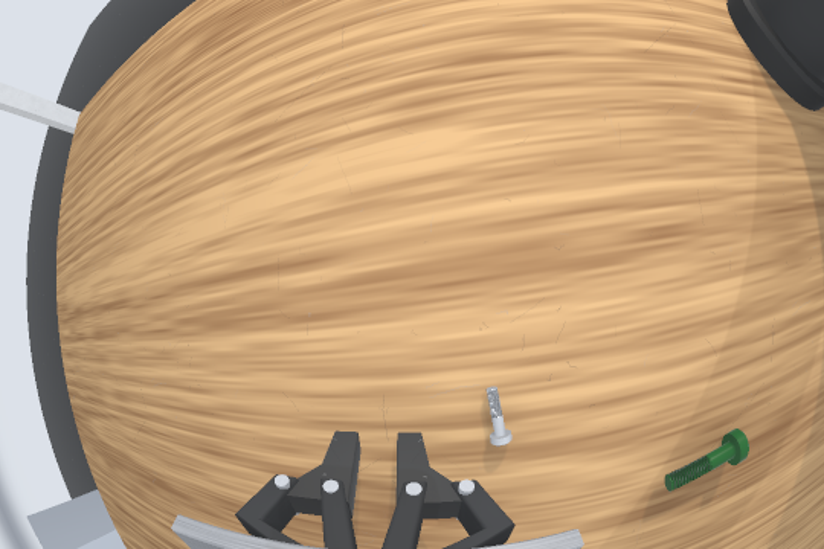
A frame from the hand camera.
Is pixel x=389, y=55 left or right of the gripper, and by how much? 0.003 m to the right
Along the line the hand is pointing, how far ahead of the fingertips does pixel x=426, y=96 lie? 0.052 m
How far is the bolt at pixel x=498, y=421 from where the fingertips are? 0.042 m
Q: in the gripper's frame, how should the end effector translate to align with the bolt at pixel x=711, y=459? 0.128 m to the right, 0.001 m down
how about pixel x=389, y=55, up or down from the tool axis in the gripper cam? up
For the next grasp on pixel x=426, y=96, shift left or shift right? right
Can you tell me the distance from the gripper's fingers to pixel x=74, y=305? 0.319 m
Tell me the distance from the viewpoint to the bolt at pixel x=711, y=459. 0.072 m
